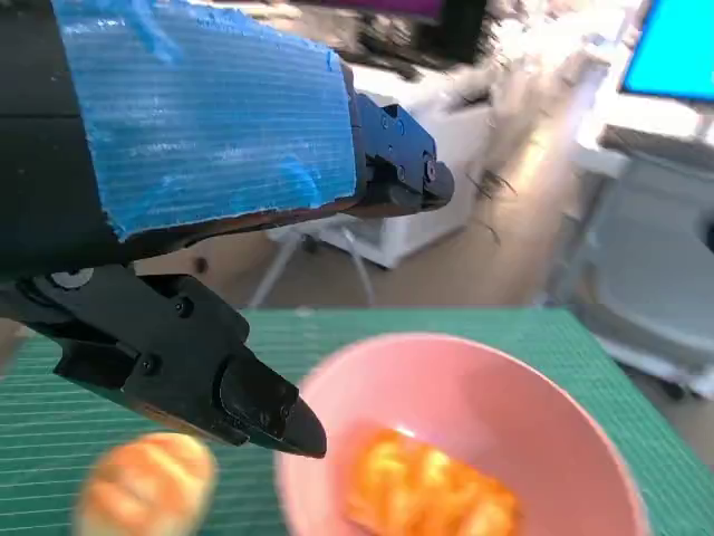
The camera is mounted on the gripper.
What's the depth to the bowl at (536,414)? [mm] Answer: Looks like 302 millimeters.
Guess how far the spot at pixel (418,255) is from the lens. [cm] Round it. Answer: Estimated at 176 centimeters.
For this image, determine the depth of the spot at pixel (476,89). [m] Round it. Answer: Roughly 1.58 meters.
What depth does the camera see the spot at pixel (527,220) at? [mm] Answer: Roughly 2161 millimeters.
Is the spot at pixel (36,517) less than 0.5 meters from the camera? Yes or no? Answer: yes
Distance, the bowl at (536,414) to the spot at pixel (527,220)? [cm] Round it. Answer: Straight line: 203 centimeters.
